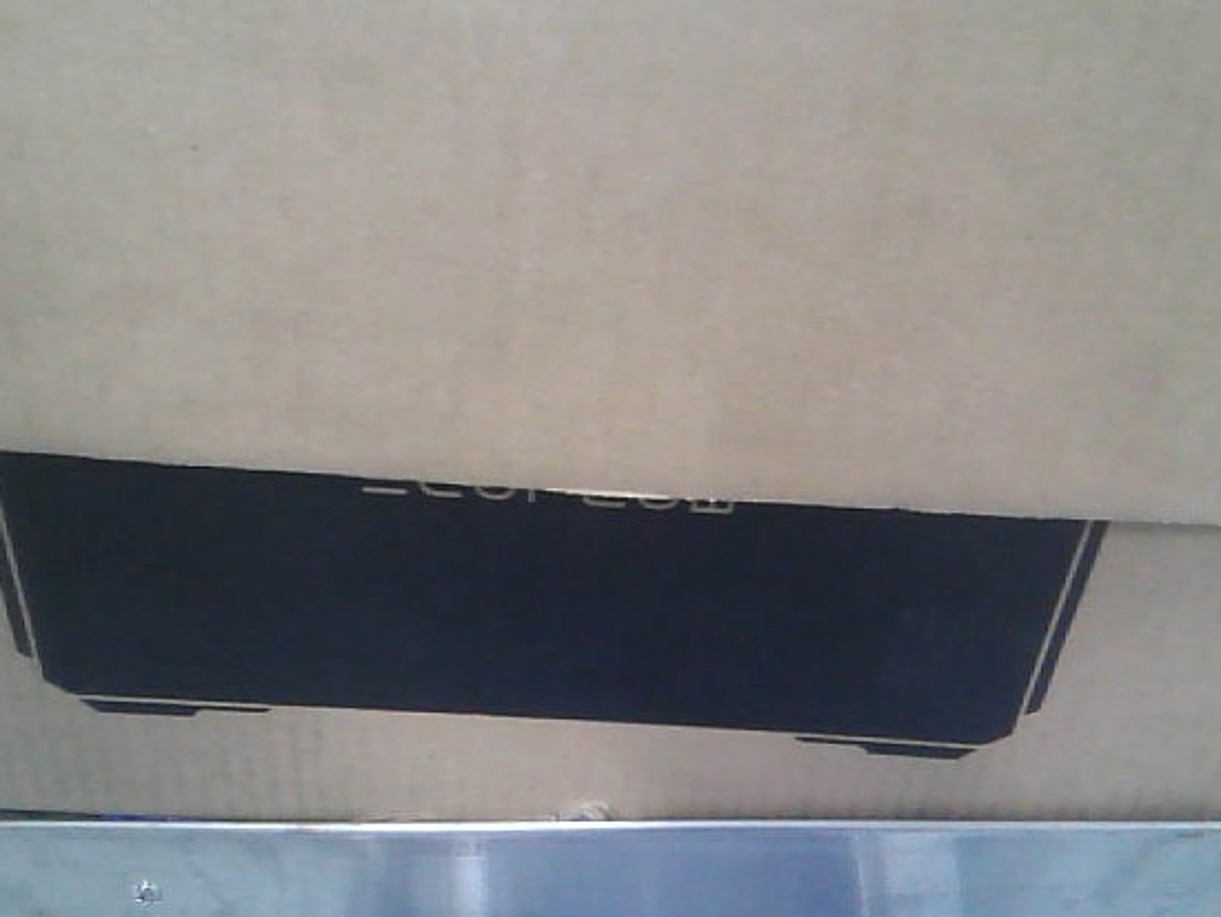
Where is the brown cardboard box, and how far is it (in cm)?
(251, 476), 24.2 cm
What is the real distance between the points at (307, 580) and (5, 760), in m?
0.104
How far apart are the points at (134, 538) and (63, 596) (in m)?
0.026
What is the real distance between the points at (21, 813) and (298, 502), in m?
0.133
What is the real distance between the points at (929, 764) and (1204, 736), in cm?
7.0
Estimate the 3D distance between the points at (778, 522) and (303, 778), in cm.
14.3
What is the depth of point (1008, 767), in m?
0.287
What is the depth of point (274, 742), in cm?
28.3
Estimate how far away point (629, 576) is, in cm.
25.7
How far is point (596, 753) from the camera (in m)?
0.285
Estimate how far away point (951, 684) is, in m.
0.274
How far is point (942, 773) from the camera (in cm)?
29.0
